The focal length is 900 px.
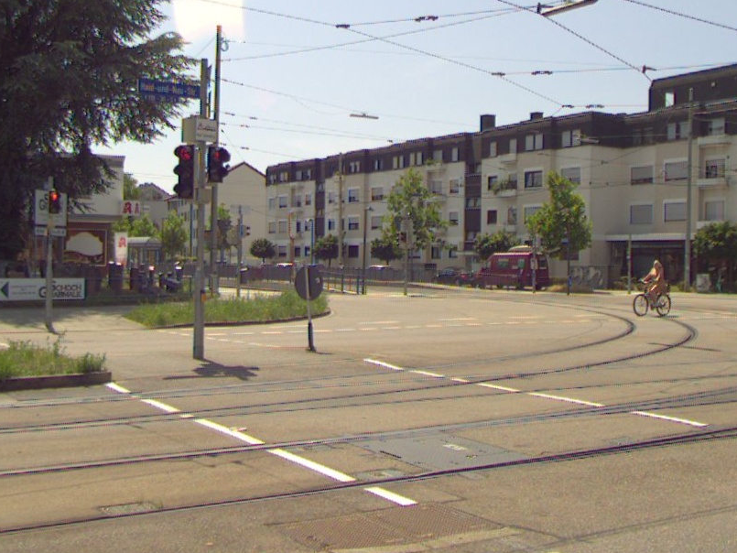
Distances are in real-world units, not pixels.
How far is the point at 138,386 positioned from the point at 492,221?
6683cm

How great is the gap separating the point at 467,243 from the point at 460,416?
68838mm

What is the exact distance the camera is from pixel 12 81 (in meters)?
27.8

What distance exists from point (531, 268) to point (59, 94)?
38.3m

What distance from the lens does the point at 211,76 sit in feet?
119

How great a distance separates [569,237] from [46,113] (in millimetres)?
37647

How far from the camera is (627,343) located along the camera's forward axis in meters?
17.5

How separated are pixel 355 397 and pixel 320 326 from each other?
1098 centimetres

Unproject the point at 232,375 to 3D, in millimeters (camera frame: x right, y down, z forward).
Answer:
(-1784, 1237, 11591)

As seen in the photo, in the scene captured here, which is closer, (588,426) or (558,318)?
(588,426)

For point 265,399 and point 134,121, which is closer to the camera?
point 265,399

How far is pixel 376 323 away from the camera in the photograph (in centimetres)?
2231

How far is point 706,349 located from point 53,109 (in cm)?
2278

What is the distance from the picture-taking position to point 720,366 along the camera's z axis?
1431 cm

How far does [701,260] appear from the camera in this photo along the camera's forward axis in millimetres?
65498

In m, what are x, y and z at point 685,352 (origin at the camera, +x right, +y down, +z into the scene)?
(5.42, 1.25, 16.17)

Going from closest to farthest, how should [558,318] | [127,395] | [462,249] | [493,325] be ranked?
[127,395] → [493,325] → [558,318] → [462,249]

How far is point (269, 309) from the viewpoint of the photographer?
87.0 ft

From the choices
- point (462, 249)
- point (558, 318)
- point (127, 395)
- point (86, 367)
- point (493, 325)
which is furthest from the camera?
point (462, 249)

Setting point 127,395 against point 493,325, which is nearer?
point 127,395

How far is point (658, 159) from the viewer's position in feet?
219

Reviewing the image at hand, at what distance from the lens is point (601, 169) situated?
2730 inches

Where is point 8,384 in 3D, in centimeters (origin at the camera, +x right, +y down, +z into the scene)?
(-420, 122, 1021)
